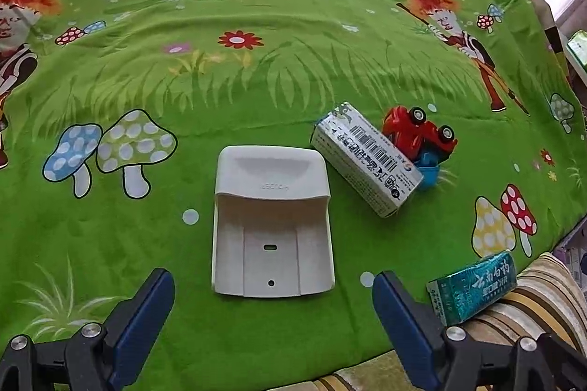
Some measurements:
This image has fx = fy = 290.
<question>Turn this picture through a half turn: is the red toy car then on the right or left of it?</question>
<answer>left</answer>
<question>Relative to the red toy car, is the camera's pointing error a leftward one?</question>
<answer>yes</answer>
